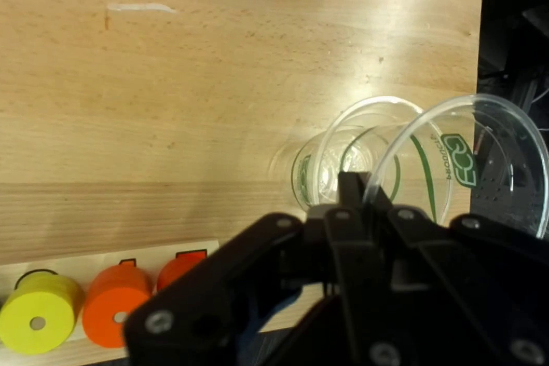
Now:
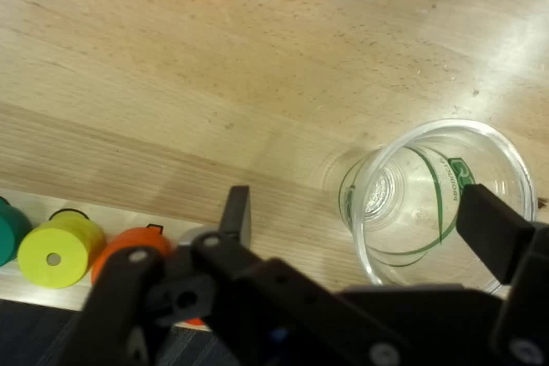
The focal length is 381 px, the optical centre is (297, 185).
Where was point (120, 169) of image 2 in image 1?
[74, 216]
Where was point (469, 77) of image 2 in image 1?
[371, 47]
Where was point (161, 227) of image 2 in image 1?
[133, 259]
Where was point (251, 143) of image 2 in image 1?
[197, 156]
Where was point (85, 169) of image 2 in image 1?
[37, 226]
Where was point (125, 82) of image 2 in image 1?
[53, 129]
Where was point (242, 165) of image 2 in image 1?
[194, 179]
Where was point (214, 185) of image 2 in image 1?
[172, 205]
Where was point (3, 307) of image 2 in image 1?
out of view
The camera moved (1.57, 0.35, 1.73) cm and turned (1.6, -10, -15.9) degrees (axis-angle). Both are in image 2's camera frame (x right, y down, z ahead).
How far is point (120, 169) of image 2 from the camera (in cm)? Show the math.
Same point in image 1: (74, 216)
Lens distortion: small
Without the rotation = (74, 216) rotated by (-1.6, 10, 15.9) degrees = (154, 175)
Parallax in x = 154 − 120 = 34 px
Pixels from centre = 154 − 297 = -143 px
Depth = (focal length × move right − pixels from centre × move ahead) ÷ parallax = (381 × 1.57 − (-143) × 1.73) ÷ 34 = (598.17 − (-247.39)) ÷ 34 = 845.56 ÷ 34 = 24.9 cm
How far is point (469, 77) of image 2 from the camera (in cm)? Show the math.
Same point in image 1: (371, 47)
Lens distortion: small
Without the rotation = (371, 47) rotated by (-1.6, 10, 15.9) degrees = (478, 87)
Parallax in y = 87 − 77 = 10 px
Pixels from centre = 87 − 185 = -98 px
Depth = (focal length × move down − pixels from centre × move ahead) ÷ parallax = (381 × 0.35 − (-98) × 1.73) ÷ 10 = (133.35 − (-169.54)) ÷ 10 = 302.89 ÷ 10 = 30.3 cm
